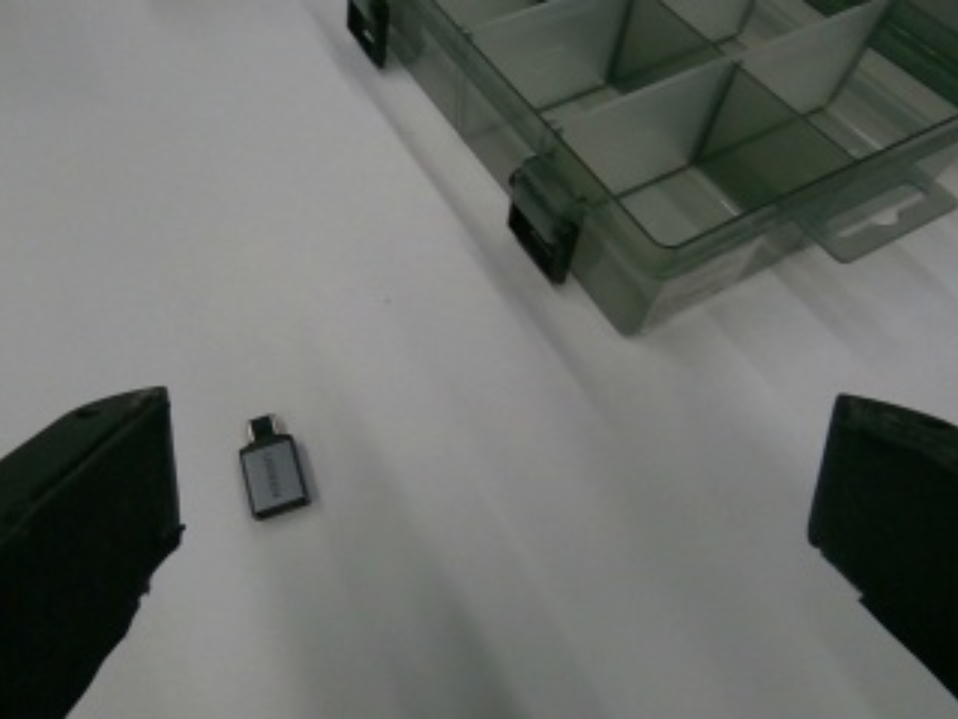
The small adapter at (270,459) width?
14 millimeters
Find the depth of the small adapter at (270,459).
165 millimeters
